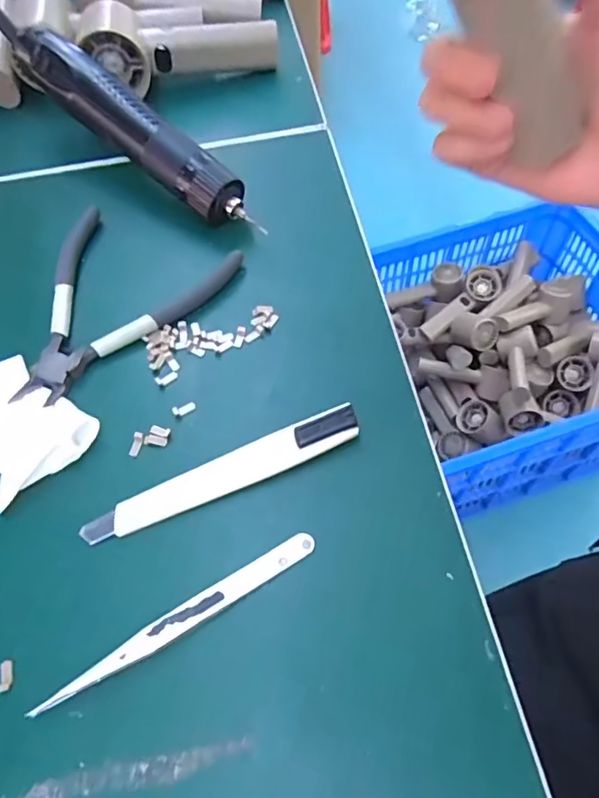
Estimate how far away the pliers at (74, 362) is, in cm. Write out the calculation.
Edge pixels: (93, 206), (30, 393)
Real size across the view ≈ 11.8 cm
Apparent size = √((93 − 30)² + (393 − 206)²) = 197 px
Focal length ≈ 540 px
Distance = focal length × real size / apparent size = 540 × 11.8 / 197 = 32.3 cm
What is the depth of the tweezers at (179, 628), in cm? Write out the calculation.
Edge pixels: (26, 716), (313, 537)
Real size across the view ≈ 14.6 cm
Apparent size = √((313 − 26)² + (716 − 537)²) = 338 px
Distance = focal length × real size / apparent size = 540 × 14.6 / 338 = 23.3 cm
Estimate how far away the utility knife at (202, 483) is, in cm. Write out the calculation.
Edge pixels: (81, 538), (356, 418)
Real size across the view ≈ 14.7 cm
Apparent size = √((356 − 81)² + (538 − 418)²) = 300 px
Distance = focal length × real size / apparent size = 540 × 14.7 / 300 = 26.5 cm
